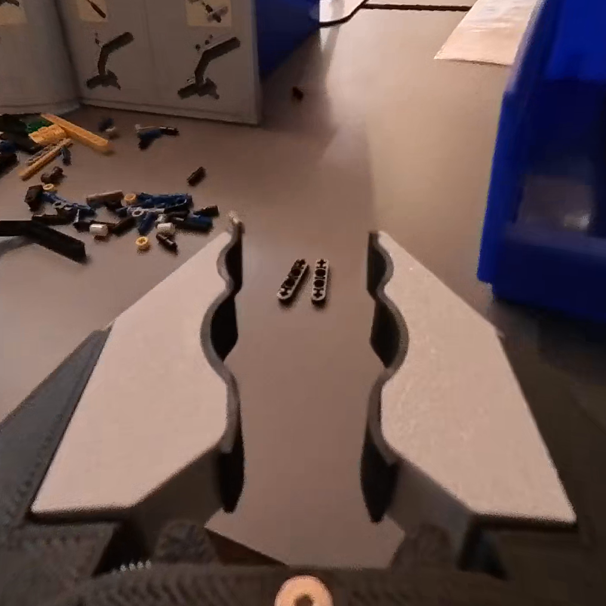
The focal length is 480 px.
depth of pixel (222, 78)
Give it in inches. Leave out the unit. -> 14.6
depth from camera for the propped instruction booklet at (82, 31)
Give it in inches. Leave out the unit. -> 15.7
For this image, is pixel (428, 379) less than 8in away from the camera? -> Yep.
